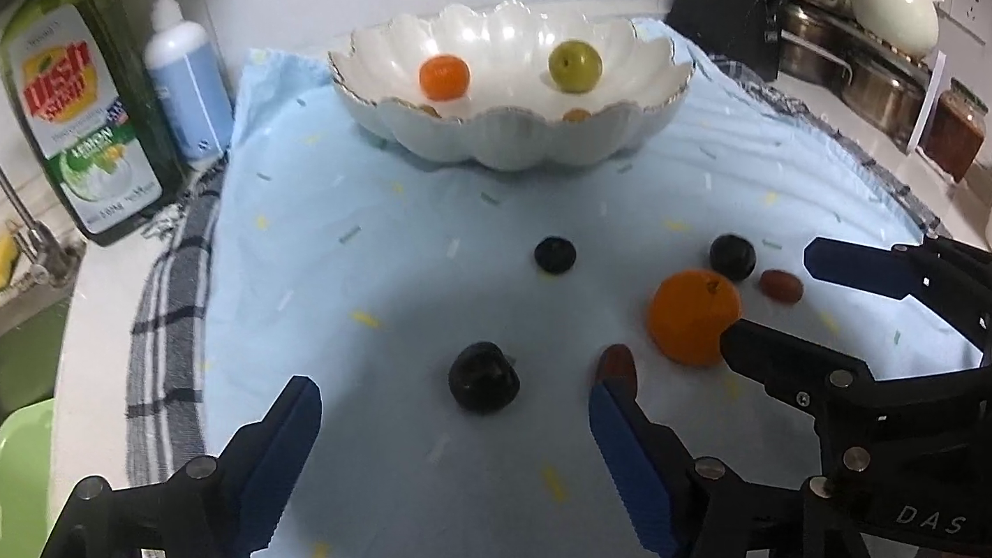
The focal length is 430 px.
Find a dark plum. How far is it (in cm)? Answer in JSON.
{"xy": [484, 378], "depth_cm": 16.2}
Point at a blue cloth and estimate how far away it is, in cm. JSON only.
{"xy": [389, 528], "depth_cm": 13.7}
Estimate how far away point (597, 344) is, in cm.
18.9
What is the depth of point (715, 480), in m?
0.064
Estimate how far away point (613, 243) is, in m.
0.232
